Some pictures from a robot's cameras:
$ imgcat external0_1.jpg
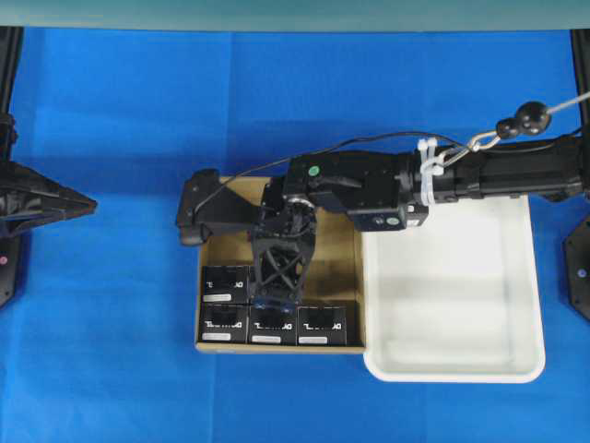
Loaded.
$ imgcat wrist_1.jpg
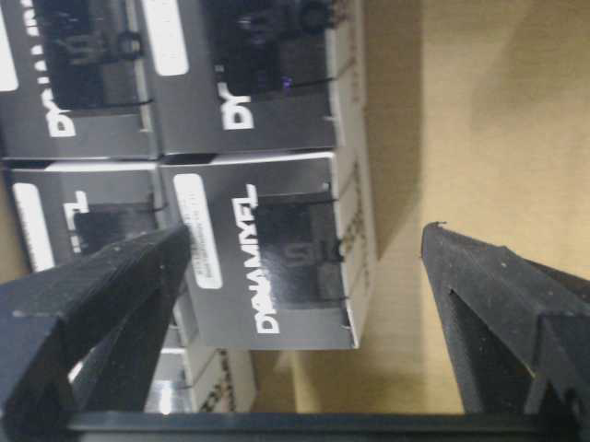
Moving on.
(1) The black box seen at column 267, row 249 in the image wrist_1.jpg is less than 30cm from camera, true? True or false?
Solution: True.
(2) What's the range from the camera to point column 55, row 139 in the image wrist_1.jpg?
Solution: Around 16.4cm.
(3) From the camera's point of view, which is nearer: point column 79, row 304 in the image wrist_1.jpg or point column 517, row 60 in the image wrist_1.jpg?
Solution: Point column 79, row 304 in the image wrist_1.jpg.
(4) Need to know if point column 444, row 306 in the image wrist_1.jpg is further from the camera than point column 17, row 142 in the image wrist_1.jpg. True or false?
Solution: False.
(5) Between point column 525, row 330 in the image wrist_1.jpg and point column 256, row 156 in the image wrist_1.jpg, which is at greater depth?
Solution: Point column 256, row 156 in the image wrist_1.jpg.
